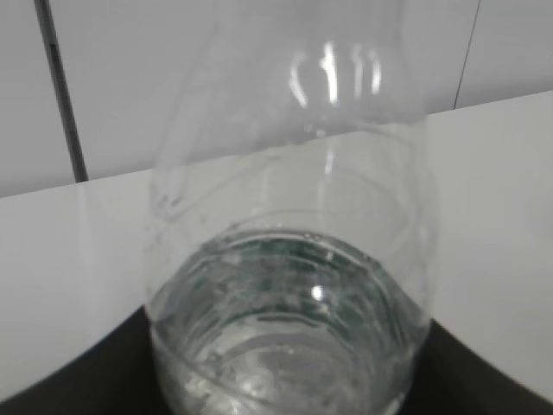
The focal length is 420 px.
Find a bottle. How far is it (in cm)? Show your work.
Location: (315, 203)
Edge pixels: (150, 207), (434, 207)
Size in the image = 434 - 150 = 284 px
Real size ≈ 19.7 cm
Distance = focal length × real size / size in the image = 420 × 19.7 / 284 = 29.1 cm
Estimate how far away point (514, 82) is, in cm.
53.3
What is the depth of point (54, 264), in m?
0.235
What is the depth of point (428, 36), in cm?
42.9
